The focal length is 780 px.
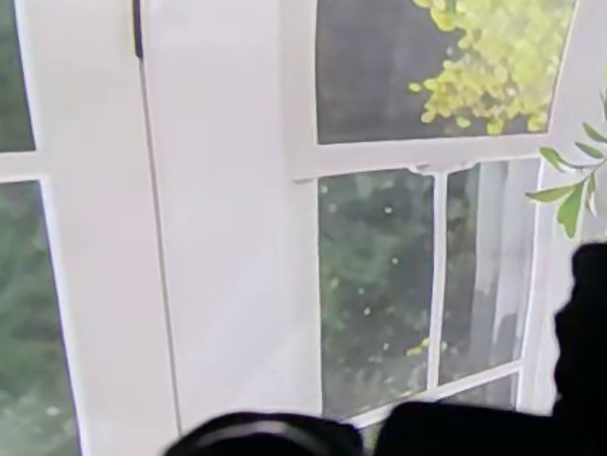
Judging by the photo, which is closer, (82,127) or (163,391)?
(82,127)

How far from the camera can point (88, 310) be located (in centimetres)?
45.4

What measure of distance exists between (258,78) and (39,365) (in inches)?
7.25

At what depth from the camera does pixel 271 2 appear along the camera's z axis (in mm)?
429

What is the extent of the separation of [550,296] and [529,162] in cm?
11.8

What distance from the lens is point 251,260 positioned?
482 millimetres

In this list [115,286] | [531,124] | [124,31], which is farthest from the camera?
[531,124]

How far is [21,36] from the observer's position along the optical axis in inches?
15.57

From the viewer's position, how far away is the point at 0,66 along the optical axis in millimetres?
397

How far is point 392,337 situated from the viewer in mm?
544

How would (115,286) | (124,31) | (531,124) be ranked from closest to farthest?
(124,31) < (115,286) < (531,124)

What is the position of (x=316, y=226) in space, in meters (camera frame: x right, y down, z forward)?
(0.011, -0.001, 0.491)

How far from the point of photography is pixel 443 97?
488 mm

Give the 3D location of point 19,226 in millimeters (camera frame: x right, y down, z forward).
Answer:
(-125, 1, 422)

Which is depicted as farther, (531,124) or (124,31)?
(531,124)

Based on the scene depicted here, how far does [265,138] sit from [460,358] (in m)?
0.229

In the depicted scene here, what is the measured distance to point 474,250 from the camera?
546 mm

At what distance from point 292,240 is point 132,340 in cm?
10.3

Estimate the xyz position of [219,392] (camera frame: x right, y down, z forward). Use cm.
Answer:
(-4.8, 10.2, 50.8)

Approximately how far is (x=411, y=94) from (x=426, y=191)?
0.065 meters

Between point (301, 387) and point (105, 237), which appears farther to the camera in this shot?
point (301, 387)

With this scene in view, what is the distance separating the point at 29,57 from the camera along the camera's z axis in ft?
1.312

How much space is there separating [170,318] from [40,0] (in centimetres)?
17.4
